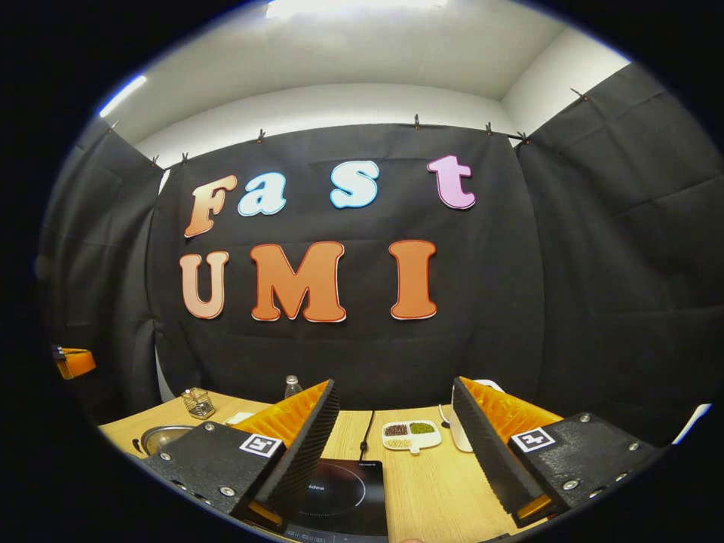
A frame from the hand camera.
Q1. Find which of the surface at (210, 387) and the surface at (289, 107) lies farther from the camera.
A1. The surface at (289, 107)

Q2. How far away does the surface at (301, 148) sit from the point where this was shot, in cm?
A2. 95.3 cm

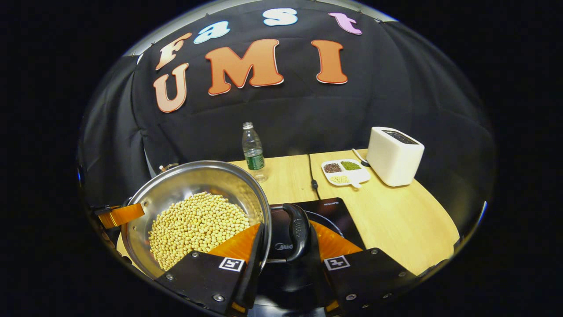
Q3. Find which of the surface at (298, 193) and the surface at (367, 139) lies farther from the camera.
A3. The surface at (367, 139)

Q4. How far away does the surface at (356, 194) sit from the point where this was shot, in cm?
A4. 36.6 cm

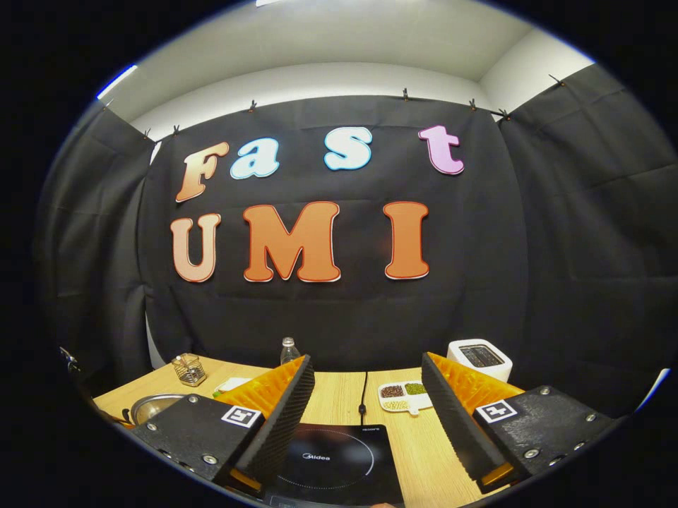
Q5. How far away does the surface at (218, 382) sit from the point where this was shot, in cm?
A5. 56.9 cm

